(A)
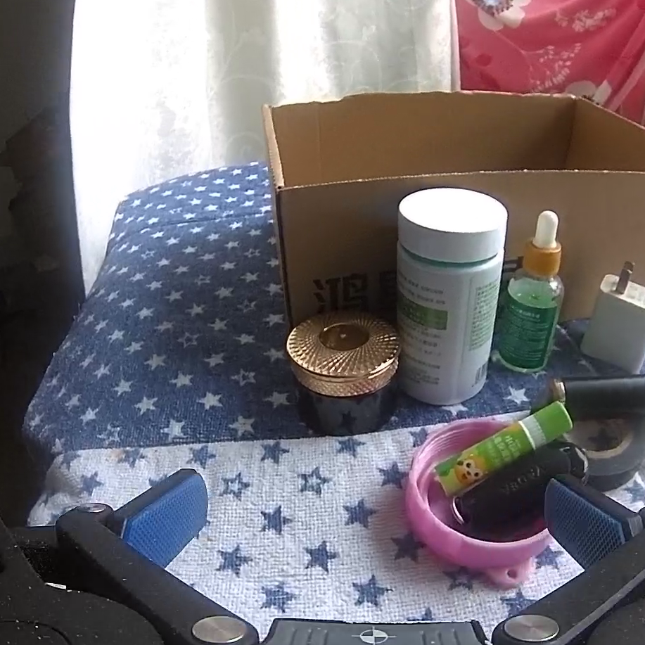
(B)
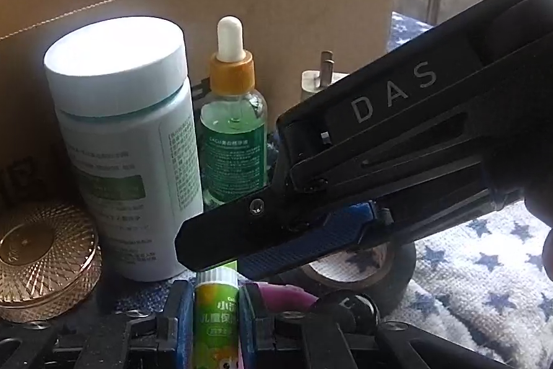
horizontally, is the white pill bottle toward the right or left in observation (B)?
left
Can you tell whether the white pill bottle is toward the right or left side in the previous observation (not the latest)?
right
